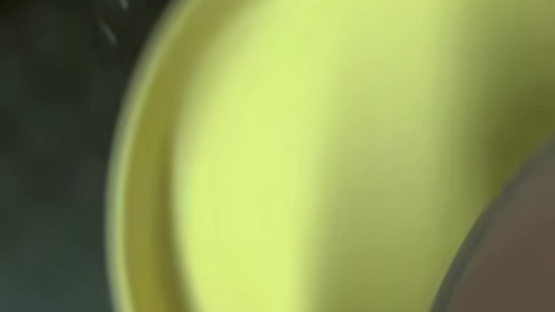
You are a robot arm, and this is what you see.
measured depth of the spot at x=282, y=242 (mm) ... 175
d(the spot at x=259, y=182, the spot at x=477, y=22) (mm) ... 77
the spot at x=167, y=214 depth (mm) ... 168
